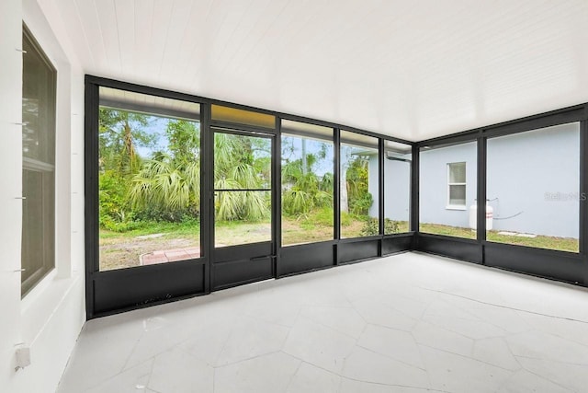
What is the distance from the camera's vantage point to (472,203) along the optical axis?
5.47 meters

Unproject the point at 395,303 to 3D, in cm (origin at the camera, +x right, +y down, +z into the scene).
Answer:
(121, 127, 319)

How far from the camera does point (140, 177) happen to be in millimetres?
3070

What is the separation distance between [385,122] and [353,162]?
0.94 meters

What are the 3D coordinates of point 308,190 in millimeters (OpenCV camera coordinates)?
(240, -109, 4527)

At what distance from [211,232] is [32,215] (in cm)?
180

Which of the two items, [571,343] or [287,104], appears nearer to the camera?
[571,343]

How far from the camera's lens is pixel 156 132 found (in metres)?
3.18

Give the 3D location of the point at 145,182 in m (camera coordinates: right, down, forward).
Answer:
(-1.72, -0.16, 3.11)

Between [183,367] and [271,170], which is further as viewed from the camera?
[271,170]

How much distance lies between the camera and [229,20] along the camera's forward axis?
189 cm

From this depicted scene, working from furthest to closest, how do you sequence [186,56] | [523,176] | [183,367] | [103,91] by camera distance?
[523,176]
[103,91]
[186,56]
[183,367]

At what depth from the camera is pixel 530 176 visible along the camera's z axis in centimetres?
463

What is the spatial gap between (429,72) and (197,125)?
2704 millimetres

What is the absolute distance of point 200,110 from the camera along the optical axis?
3.43m

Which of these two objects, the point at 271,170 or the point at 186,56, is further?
the point at 271,170

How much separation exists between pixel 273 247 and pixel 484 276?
334 centimetres

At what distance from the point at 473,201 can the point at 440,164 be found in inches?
42.2

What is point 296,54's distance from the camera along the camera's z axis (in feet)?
7.72

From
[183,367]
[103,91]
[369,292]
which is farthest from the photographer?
[369,292]

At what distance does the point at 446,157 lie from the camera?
6000 millimetres

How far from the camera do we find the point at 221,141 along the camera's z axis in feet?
11.8

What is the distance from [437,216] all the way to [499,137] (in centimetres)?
200
